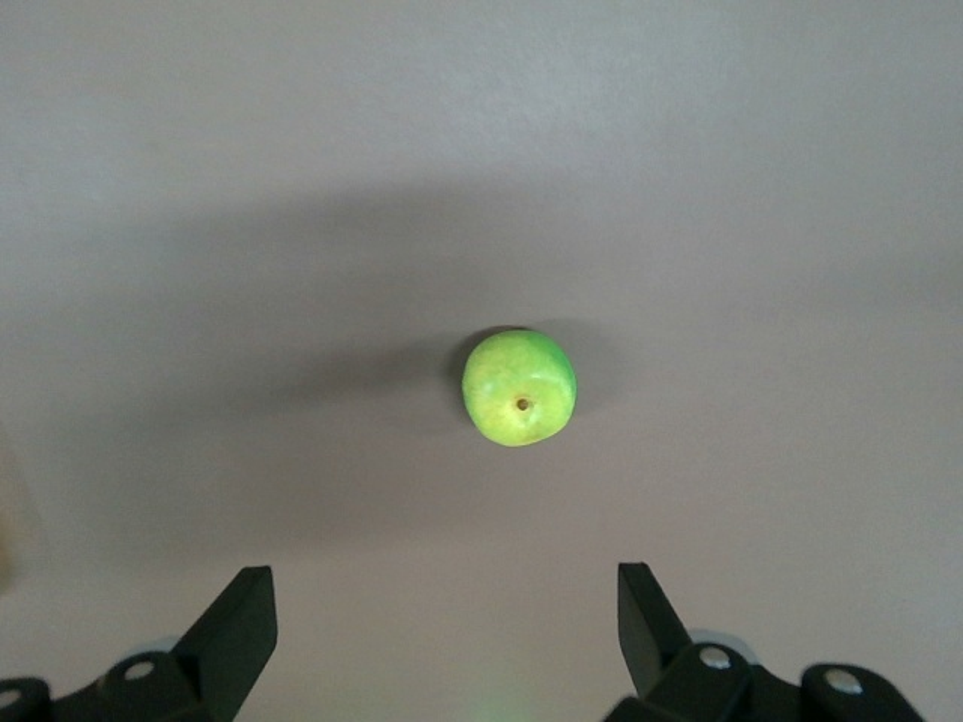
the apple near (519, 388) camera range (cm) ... 40
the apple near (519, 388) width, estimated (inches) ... 3
